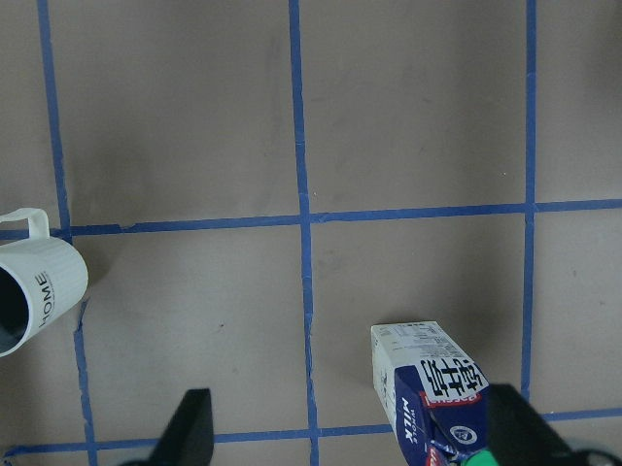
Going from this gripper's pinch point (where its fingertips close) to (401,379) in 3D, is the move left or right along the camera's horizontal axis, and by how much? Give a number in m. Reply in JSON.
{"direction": "right", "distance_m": 0.060}

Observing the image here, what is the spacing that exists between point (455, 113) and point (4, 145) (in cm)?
45.6

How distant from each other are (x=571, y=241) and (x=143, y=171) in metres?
0.46

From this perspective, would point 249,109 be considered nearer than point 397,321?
Yes

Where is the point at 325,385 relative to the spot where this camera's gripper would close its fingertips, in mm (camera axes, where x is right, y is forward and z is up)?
(1, 335, -110)

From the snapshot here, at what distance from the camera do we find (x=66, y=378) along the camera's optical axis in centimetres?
48.5

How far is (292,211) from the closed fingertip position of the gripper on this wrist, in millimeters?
320

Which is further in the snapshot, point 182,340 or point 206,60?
point 182,340

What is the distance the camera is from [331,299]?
0.48 metres

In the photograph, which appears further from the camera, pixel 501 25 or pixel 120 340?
pixel 120 340

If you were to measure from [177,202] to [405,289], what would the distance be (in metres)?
0.26

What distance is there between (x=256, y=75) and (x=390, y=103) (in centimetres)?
13.7

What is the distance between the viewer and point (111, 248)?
46.8 cm

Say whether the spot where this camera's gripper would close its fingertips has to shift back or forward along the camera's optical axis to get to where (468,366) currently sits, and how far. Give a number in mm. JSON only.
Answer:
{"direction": "forward", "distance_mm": 215}

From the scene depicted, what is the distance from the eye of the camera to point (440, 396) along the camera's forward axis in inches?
13.76

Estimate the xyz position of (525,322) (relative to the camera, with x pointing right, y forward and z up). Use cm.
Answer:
(23.1, 49.2, -9.8)

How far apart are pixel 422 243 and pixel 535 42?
0.758 feet

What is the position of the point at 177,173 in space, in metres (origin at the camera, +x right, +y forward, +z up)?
(-0.138, 0.460, 0.061)

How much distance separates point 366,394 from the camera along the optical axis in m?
0.50

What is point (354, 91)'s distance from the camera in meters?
0.45

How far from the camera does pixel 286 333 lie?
1.593 feet

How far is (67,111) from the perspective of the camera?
0.45 meters

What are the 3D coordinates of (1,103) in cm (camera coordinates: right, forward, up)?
(-30.9, 44.6, 12.9)

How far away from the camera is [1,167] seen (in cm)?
45.4

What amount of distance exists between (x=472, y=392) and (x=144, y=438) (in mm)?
357
